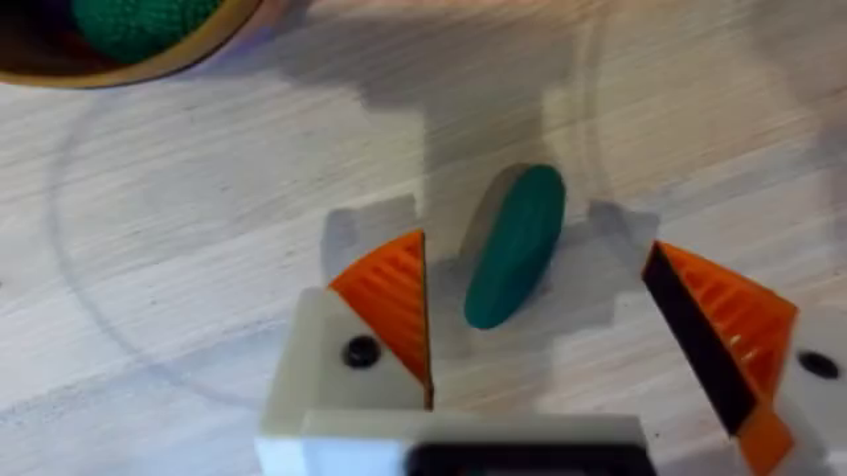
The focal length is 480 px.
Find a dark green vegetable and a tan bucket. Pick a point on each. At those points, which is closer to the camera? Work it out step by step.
Dark green vegetable: pixel (515, 259), depth ≈ 23.4 cm
Tan bucket: pixel (146, 69), depth ≈ 13.3 cm
Depths: 13.3 < 23.4
Closer to the camera: tan bucket
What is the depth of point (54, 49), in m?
0.162
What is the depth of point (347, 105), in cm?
23.3
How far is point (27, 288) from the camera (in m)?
0.244
